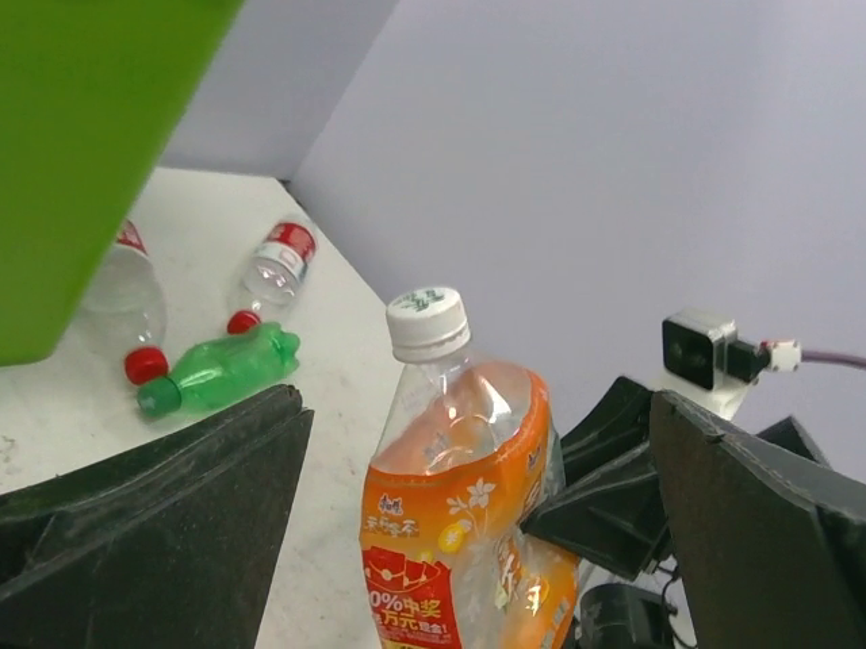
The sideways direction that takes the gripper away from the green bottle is right.
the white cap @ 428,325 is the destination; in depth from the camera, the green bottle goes closer
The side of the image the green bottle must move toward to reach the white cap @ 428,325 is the right.
